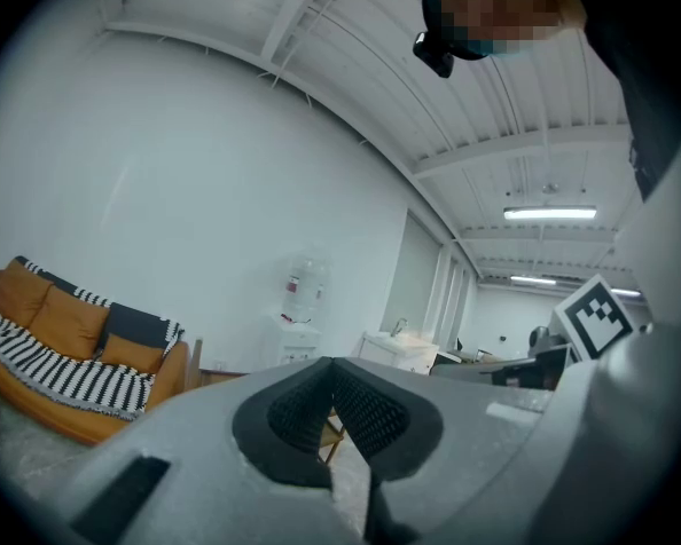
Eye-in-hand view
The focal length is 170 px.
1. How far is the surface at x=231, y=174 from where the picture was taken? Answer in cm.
98.9 centimetres
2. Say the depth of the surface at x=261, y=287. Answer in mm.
1179 millimetres
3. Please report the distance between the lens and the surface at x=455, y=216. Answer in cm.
290.0 centimetres
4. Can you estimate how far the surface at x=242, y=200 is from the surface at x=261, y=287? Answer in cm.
63.7 centimetres
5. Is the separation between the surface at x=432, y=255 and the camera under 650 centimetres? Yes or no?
yes
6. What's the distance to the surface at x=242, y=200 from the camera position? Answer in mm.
1057 millimetres
